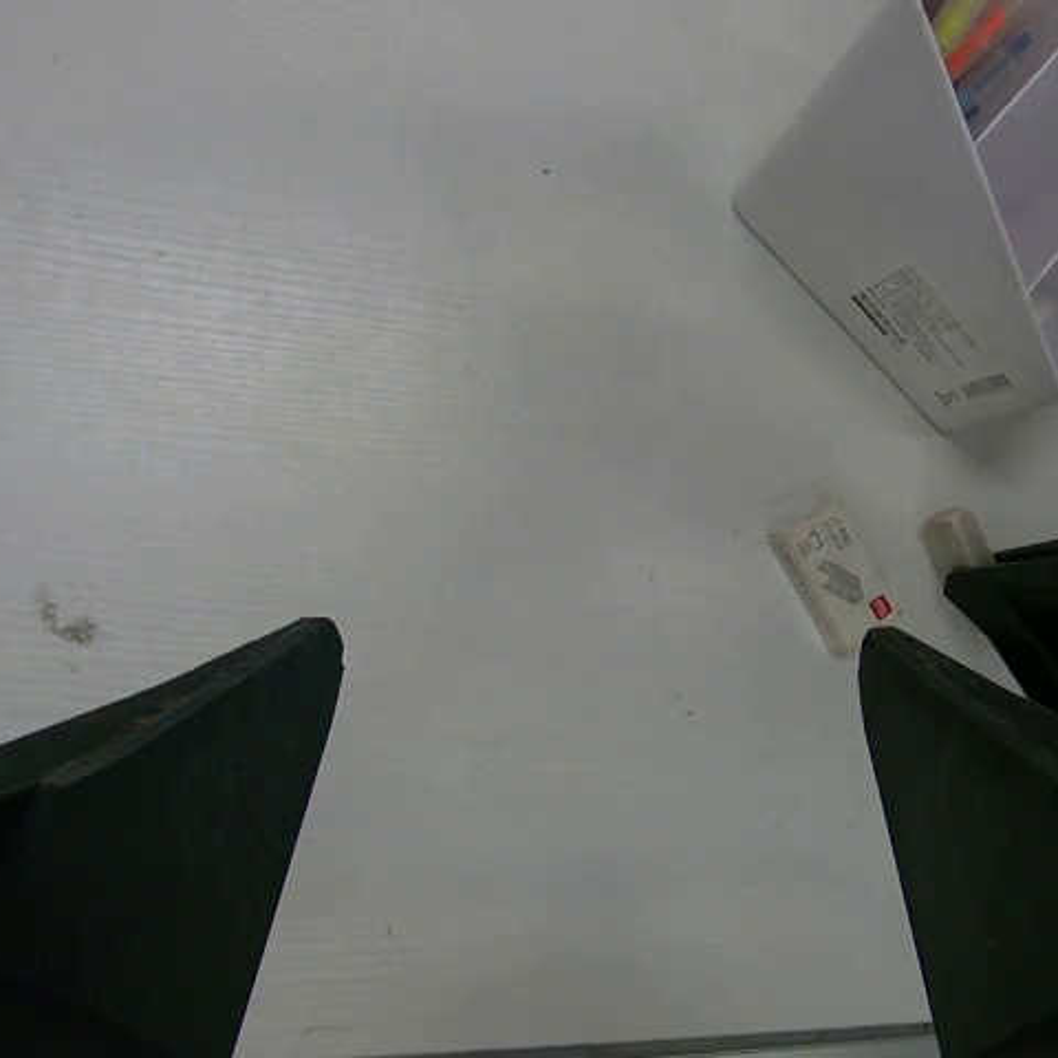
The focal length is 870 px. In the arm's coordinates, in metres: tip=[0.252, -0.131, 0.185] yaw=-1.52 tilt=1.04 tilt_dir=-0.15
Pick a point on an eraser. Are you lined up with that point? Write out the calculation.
Eraser: at (955, 536)
Going straight down, the gripper lands at: (463, 645)
Gap right in the image ~ 0.192 m
Gap up in the image ~ 0.044 m
Image right, in the arm's axes = (cos(yaw), sin(yaw)) = (cos(-1.52), sin(-1.52)) = (0.051, -0.999)
Image up, in the arm's axes = (-sin(yaw), cos(yaw)) = (0.999, 0.051)
Move = gap right * image right + gap up * image up = 0.192 * (0.051, -0.999) + 0.044 * (0.999, 0.051) = (0.054, -0.190) m
Goal = tip + move = (0.252, -0.131) + (0.054, -0.190) = (0.306, -0.321) m
Length of the move = sqrt(0.054**2 + (-0.190)**2) = 0.198 m
Lined up (within 0.02 m)? 0.198 >= 0.02, so no
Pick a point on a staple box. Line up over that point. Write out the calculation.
Staple box: at (834, 578)
Going straight down, the gripper lands at: (463, 645)
Gap right in the image ~ 0.140 m
Gap up in the image ~ 0.027 m
Image right, in the arm's axes = (cos(yaw), sin(yaw)) = (cos(-1.52), sin(-1.52)) = (0.051, -0.999)
Image up, in the arm's axes = (-sin(yaw), cos(yaw)) = (0.999, 0.051)
Move = gap right * image right + gap up * image up = 0.140 * (0.051, -0.999) + 0.027 * (0.999, 0.051) = (0.034, -0.138) m
Goal = tip + move = (0.252, -0.131) + (0.034, -0.138) = (0.286, -0.269) m
Length of the move = sqrt(0.034**2 + (-0.138)**2) = 0.142 m
Already lined up (within 0.02 m)? 0.142 >= 0.02, so no
